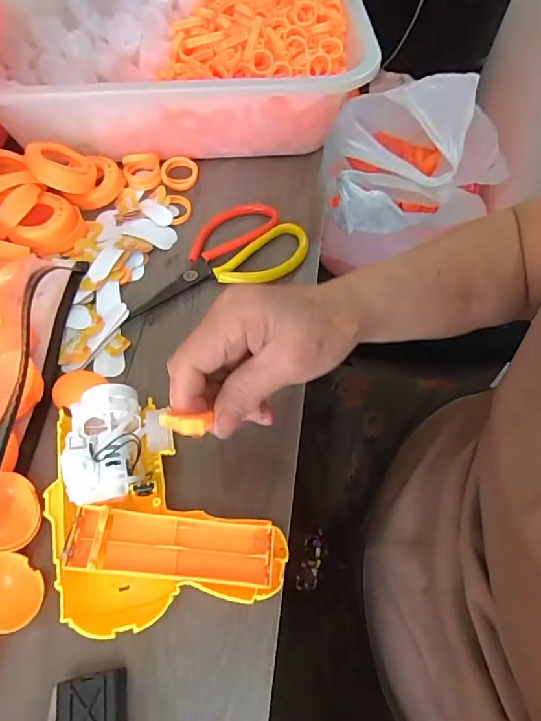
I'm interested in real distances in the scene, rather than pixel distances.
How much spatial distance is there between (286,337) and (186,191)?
280 mm

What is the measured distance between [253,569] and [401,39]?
0.95 m

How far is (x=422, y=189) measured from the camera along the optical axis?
0.56 meters

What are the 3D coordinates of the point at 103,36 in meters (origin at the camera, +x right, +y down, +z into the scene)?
(-0.161, -0.310, 0.434)

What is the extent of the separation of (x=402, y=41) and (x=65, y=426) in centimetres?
92.5

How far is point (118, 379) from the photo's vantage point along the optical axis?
32.8 cm

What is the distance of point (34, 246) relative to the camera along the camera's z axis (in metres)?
0.37

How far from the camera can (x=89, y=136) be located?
418 millimetres

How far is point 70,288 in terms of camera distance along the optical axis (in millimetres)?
358

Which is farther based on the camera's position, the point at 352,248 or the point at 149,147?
the point at 352,248

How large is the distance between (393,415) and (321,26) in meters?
0.37

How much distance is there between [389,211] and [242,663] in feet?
1.50

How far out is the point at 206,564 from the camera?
0.25m

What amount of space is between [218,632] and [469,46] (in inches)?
42.96

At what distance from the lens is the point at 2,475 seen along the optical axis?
0.853 ft

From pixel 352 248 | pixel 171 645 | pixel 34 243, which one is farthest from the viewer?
pixel 352 248

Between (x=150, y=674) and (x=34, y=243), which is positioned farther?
(x=34, y=243)

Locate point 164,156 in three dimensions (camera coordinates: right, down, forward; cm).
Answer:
(-10.7, -20.3, 45.0)

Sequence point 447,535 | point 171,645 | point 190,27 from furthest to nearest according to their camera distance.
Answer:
point 190,27
point 447,535
point 171,645

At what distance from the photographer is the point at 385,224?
52.0 cm

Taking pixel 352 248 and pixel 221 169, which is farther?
pixel 352 248

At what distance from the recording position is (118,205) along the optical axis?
1.378 ft

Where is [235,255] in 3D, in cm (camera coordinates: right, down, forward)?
(-3.1, -8.9, 38.3)
